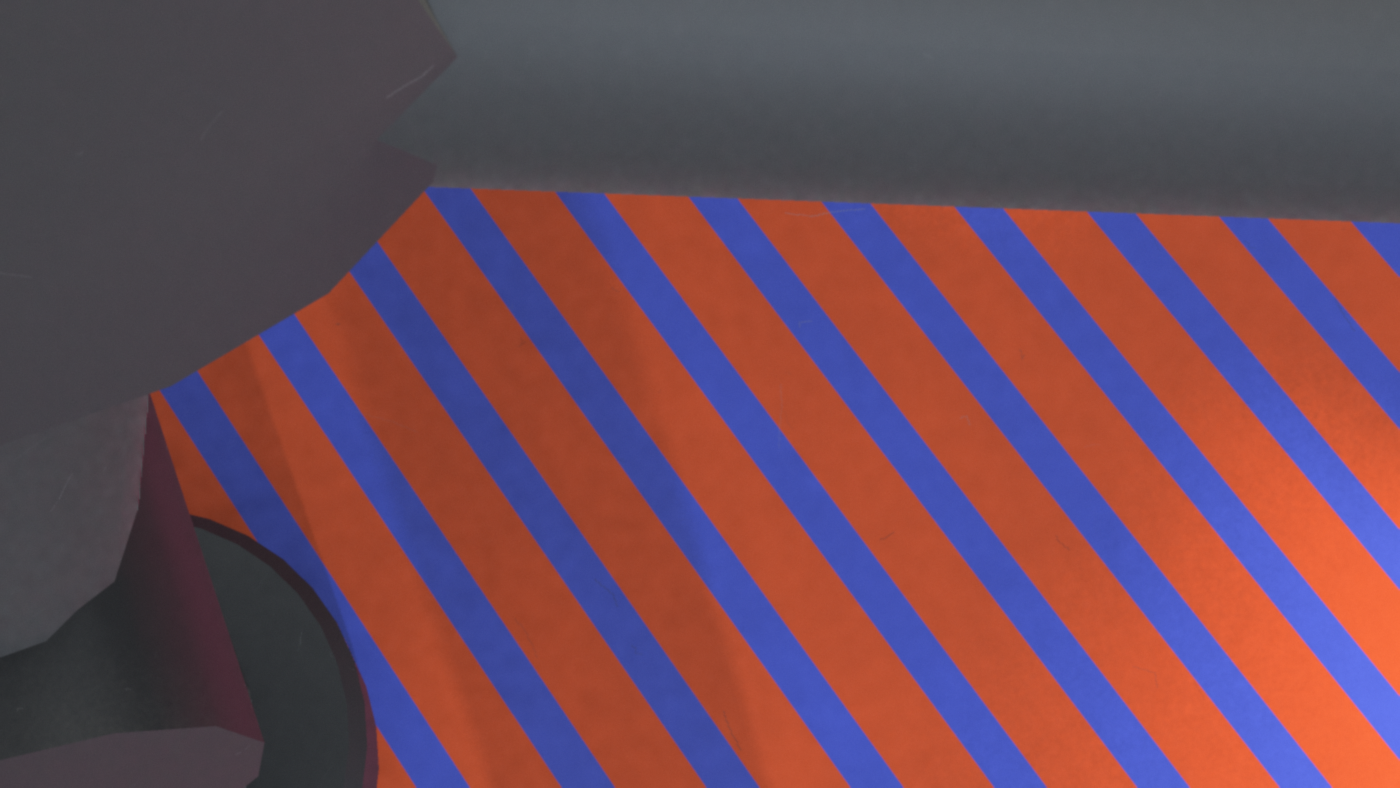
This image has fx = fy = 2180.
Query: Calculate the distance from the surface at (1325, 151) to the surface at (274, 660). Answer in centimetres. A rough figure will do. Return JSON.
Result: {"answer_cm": 37}
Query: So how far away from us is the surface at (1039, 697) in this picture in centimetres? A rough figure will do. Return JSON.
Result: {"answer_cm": 58}
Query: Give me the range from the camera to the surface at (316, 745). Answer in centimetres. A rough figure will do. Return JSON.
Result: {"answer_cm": 54}
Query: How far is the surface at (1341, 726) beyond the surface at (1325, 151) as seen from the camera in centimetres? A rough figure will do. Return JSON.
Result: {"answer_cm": 36}
